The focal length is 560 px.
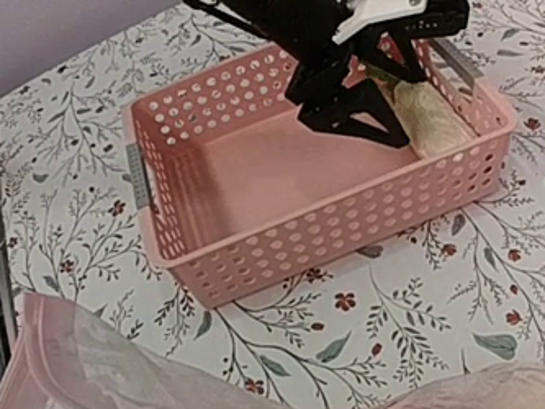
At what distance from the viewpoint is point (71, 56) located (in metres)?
0.833

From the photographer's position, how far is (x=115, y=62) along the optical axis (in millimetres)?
730

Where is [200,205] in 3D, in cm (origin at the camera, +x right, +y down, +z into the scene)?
(-6.7, 0.1, 51.4)

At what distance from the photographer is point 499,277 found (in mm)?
402

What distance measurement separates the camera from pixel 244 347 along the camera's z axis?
41.7 cm

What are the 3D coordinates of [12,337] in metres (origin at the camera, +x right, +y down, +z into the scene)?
(-0.246, 0.122, 0.477)

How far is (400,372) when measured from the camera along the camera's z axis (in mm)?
376

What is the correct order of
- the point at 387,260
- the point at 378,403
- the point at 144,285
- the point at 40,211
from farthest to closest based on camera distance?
the point at 40,211
the point at 144,285
the point at 387,260
the point at 378,403

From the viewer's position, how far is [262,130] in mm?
560

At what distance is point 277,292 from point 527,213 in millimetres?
218

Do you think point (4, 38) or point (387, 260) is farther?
point (4, 38)

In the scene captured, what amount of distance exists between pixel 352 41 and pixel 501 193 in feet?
0.604

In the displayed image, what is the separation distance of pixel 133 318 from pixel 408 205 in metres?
0.245

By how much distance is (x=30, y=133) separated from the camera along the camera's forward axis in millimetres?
676

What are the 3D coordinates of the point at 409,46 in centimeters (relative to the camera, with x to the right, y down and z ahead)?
(11.4, -13.4, 44.7)

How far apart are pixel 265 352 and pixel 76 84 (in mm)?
493

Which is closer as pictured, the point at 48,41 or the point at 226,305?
the point at 226,305

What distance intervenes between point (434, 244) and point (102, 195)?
33.5 cm

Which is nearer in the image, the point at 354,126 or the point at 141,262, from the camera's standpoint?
the point at 354,126

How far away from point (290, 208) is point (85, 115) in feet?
1.077

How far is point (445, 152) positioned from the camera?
1.295 ft

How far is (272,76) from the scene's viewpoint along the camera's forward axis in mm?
538

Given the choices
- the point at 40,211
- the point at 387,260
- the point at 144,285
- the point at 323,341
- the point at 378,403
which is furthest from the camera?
the point at 40,211
